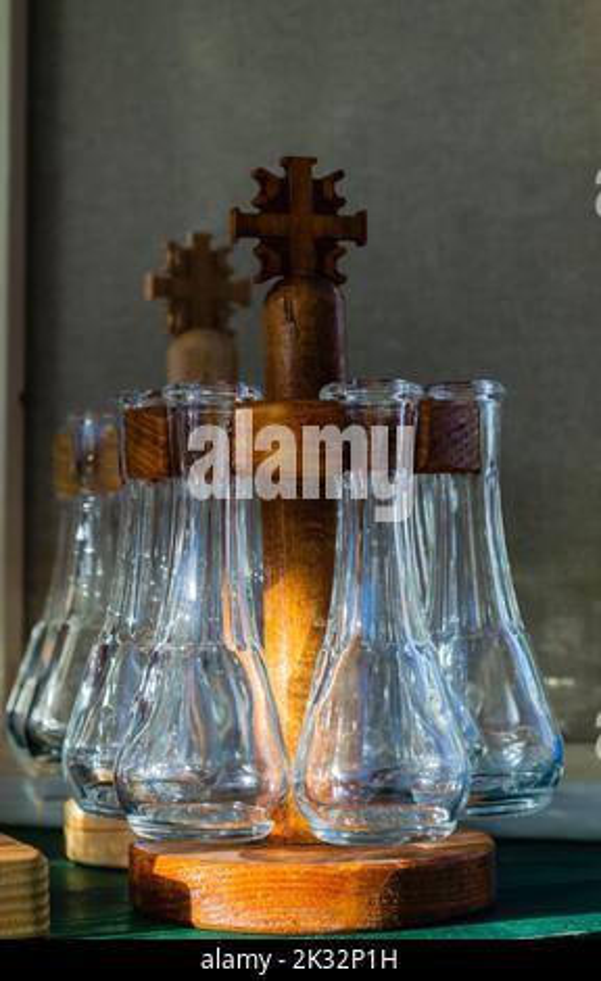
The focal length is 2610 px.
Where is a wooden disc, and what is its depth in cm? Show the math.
Position in the image: (314, 886)
Opposite edges: (134, 890), (493, 881)
Size in the image = √((493 - 134)² + (890 - 881)²) = 359 px
Physical size ≈ 9.0 cm
Distance = focal length · physical size / size in the image = 2610 · 9.0 / 359 = 65.4 cm
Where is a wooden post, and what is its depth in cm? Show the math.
Position in the image: (295, 401)
Opposite edges: (295, 840), (301, 157)
Size in the image = √((301 - 295)² + (840 - 157)²) = 683 px
Physical size ≈ 18.5 cm
Distance = focal length · physical size / size in the image = 2610 · 18.5 / 683 = 70.7 cm
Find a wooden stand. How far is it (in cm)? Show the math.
Position in the image: (299, 627)
Opposite edges: (299, 157), (311, 927)
Size in the image = √((311 - 299)² + (927 - 157)²) = 770 px
Physical size ≈ 20.0 cm
Distance = focal length · physical size / size in the image = 2610 · 20.0 / 770 = 67.8 cm
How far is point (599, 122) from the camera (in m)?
0.922
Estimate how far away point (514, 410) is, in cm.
92.6
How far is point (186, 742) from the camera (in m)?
0.665
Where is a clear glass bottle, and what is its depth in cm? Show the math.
Position in the image: (378, 666)
Opposite edges: (378, 383), (378, 842)
Size in the image = 842 - 383 = 459 px
Physical size ≈ 11.6 cm
Distance = focal length · physical size / size in the image = 2610 · 11.6 / 459 = 66.0 cm
